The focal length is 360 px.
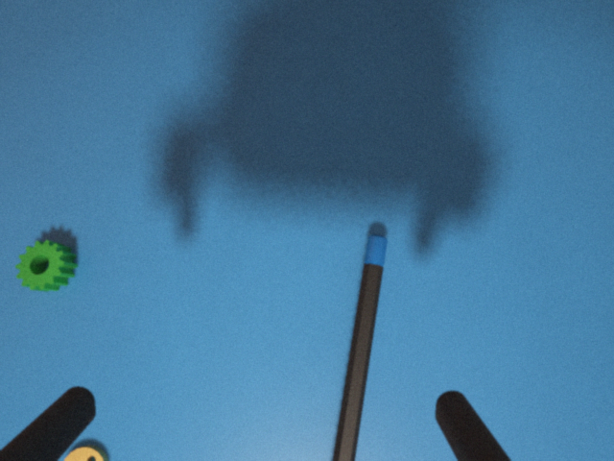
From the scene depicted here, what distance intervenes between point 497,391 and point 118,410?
167mm

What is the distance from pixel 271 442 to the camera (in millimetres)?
154

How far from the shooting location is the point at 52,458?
0.265ft

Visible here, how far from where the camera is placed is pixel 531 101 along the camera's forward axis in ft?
0.597

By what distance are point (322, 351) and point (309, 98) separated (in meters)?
0.128

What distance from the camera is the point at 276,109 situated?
19.0cm

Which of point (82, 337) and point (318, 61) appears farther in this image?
point (318, 61)

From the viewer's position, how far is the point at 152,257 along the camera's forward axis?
0.176 m

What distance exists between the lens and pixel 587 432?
0.147 metres

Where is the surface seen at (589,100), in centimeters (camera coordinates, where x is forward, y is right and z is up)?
(18.0, 14.3, 6.6)

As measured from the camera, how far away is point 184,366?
16.3 cm

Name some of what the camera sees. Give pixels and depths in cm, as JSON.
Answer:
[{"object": "gear", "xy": [39, 262], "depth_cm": 17.4}, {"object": "pencil", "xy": [360, 351], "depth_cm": 15.2}]

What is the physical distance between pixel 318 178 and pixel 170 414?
129 millimetres

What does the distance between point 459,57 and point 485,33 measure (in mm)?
21

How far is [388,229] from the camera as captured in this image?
172 mm

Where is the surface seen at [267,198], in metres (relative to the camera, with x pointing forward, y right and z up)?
(0.179, -0.020, 0.016)

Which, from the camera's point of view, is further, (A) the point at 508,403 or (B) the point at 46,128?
(B) the point at 46,128
